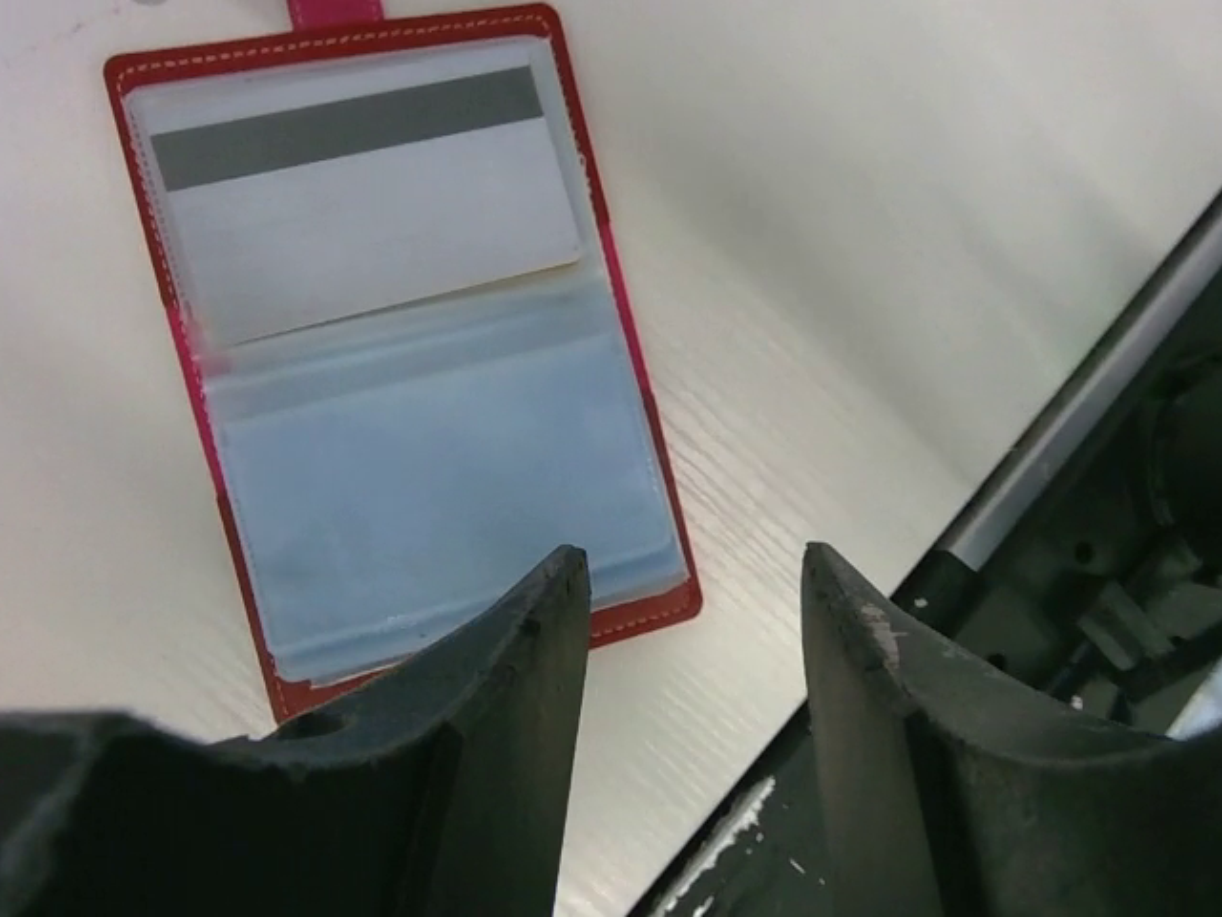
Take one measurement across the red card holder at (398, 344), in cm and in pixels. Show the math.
Actual span ≈ 10.2 cm
Edge pixels: (189, 387), (621, 279)
Span in pixels = sqrt((621 - 189)^2 + (387 - 279)^2) = 445 px
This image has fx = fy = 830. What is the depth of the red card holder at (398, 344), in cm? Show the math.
Distance = focal length * actual span / span in pixels = 830 * 10.2 / 445 = 19.0 cm
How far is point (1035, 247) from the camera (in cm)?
23.4
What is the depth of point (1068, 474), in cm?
22.9
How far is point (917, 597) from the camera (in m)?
0.226
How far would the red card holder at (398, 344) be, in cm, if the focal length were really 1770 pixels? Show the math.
Distance = focal length * actual span / span in pixels = 1770 * 10.2 / 445 = 40.6 cm
